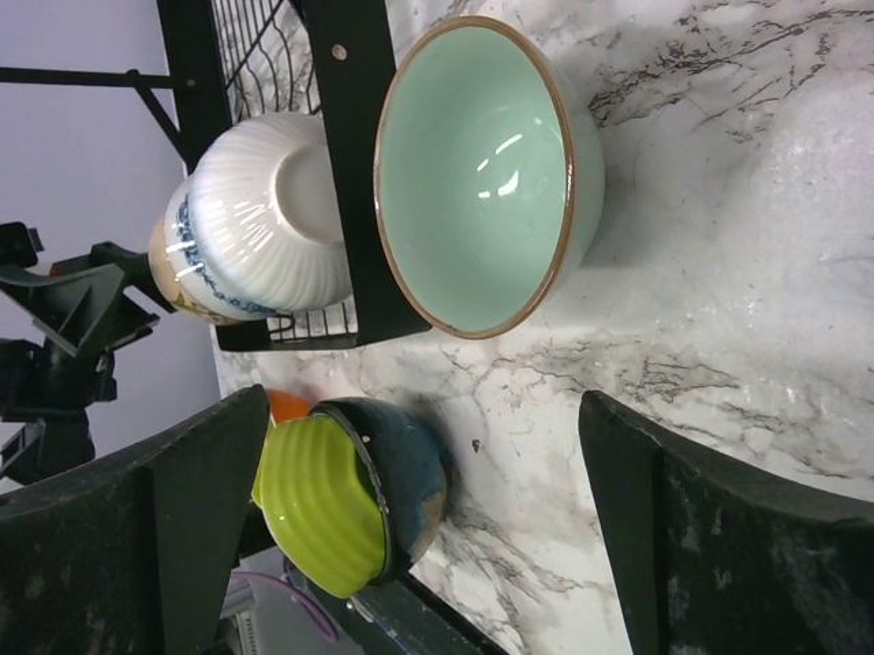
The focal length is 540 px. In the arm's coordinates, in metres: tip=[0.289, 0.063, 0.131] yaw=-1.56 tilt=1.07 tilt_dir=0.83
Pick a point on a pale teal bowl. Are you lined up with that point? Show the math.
Pale teal bowl: at (489, 163)
Where the gripper would land if lowered vertically: (663, 336)
Offset right in the picture: about -0.082 m
Offset up in the picture: about 0.074 m
Picture right, in the arm's axes = (cos(yaw), sin(yaw)) = (cos(-1.56), sin(-1.56)) = (0.011, -1.000)
Picture up, in the arm's axes = (-sin(yaw), cos(yaw)) = (1.000, 0.011)
Move = offset right * picture right + offset up * picture up = -0.082 * (0.011, -1.000) + 0.074 * (1.000, 0.011) = (0.073, 0.083) m
Goal = tip + move = (0.289, 0.063) + (0.073, 0.083) = (0.362, 0.146) m
Length of the move = sqrt(0.073^2 + 0.083^2) = 0.111 m
Lined up (within 0.02 m)? 0.111 >= 0.02, so no
